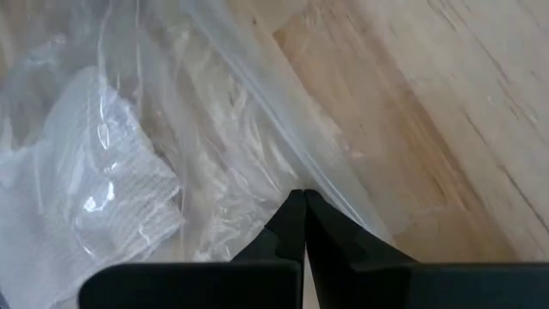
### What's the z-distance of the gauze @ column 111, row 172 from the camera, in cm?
12.9 cm

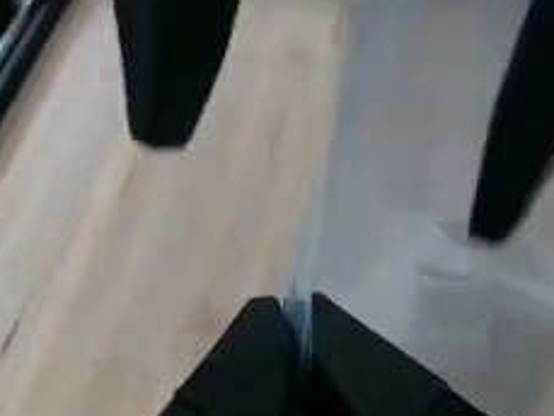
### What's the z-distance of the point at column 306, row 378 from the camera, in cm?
8.7 cm

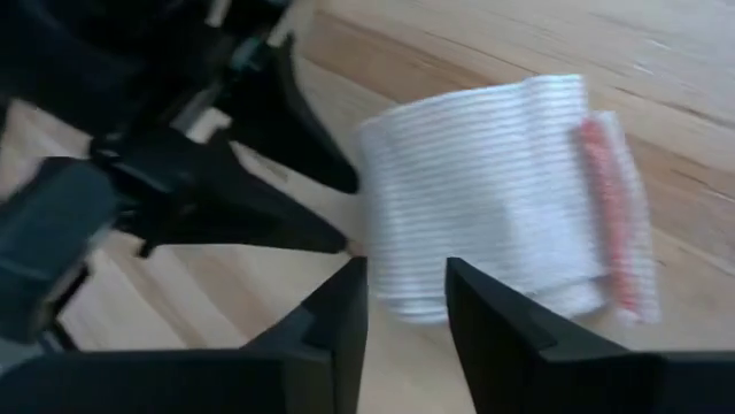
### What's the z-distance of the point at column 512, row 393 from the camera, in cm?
6.6 cm

